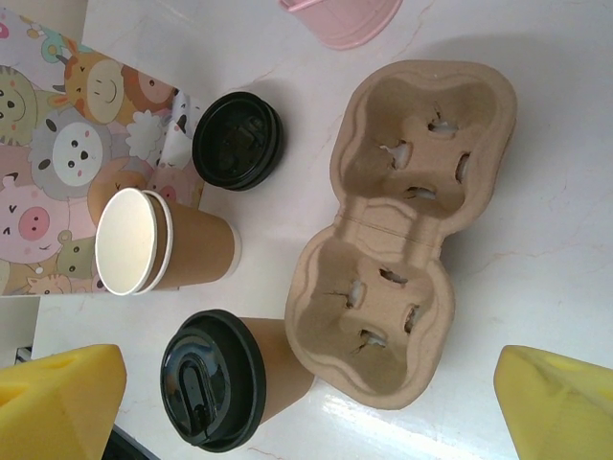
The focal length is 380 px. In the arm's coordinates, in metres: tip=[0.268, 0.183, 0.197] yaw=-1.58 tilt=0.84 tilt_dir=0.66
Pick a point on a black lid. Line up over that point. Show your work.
Black lid: at (214, 376)
Going straight down, the gripper lands at: (451, 325)
Error right in the picture ≈ -0.126 m
Error up in the picture ≈ -0.033 m
Picture right, in the arm's axes = (cos(yaw), sin(yaw)) = (cos(-1.58), sin(-1.58)) = (-0.009, -1.000)
Picture up, in the arm's axes = (-sin(yaw), cos(yaw)) = (1.000, -0.009)
Move = error right × picture right + error up × picture up = -0.126 × (-0.009, -1.000) + (-0.033) × (1.000, -0.009) = (-0.032, 0.126) m
Goal = tip + move = (0.268, 0.183) + (-0.032, 0.126) = (0.236, 0.309) m
Length of the move = √((-0.032)² + 0.126²) = 0.130 m
Lined up already (within 0.02 m)? 0.130 ≥ 0.02, so no
